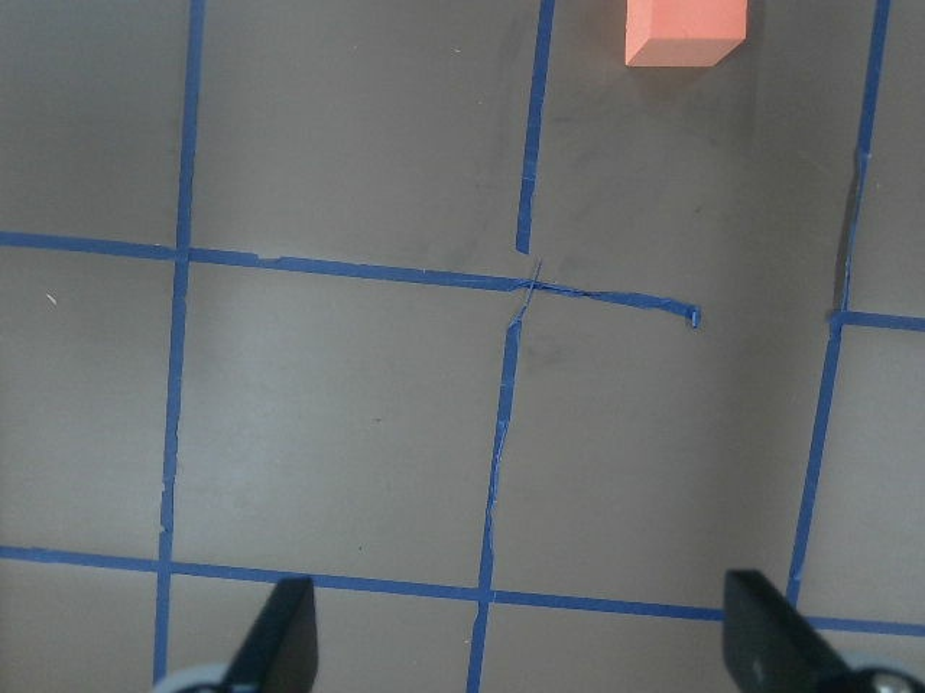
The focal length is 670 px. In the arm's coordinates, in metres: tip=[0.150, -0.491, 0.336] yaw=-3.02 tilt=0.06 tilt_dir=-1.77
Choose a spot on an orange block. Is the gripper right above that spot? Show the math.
Orange block: at (669, 32)
Where the gripper would land: (477, 405)
Error right in the picture ~ 0.123 m
Error up in the picture ~ 0.239 m
Picture right, in the arm's axes = (cos(yaw), sin(yaw)) = (cos(-3.02), sin(-3.02)) = (-0.993, -0.121)
Picture up, in the arm's axes = (-sin(yaw), cos(yaw)) = (0.121, -0.993)
Move = error right * picture right + error up * picture up = 0.123 * (-0.993, -0.121) + 0.239 * (0.121, -0.993) = (-0.093, -0.252) m
Target = tip + move = (0.150, -0.491) + (-0.093, -0.252) = (0.057, -0.743) m
Distance to move = sqrt((-0.093)**2 + (-0.252)**2) = 0.269 m
Lined up (within 0.02 m)? 0.269 >= 0.02, so no
